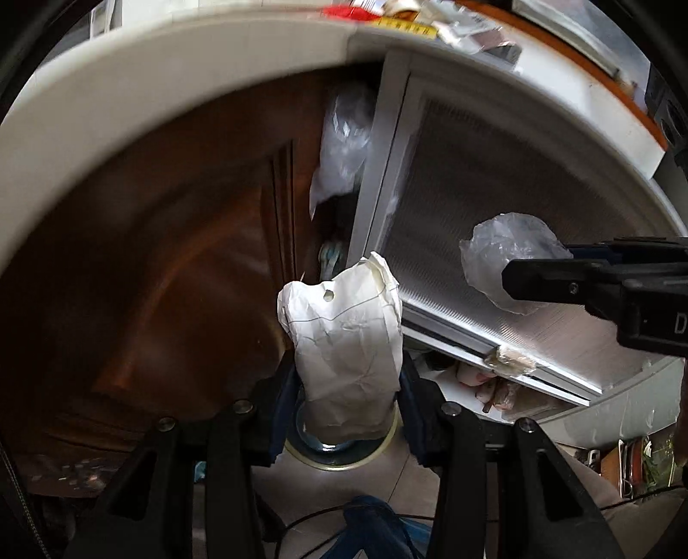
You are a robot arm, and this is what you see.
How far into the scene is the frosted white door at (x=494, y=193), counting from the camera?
0.206 meters
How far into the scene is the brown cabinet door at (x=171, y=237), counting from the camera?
0.118 meters
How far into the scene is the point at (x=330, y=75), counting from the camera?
0.159 meters
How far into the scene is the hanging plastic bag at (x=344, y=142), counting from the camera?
0.201 meters
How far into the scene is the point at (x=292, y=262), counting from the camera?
0.310 meters
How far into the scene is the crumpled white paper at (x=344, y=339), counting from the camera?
0.098 meters
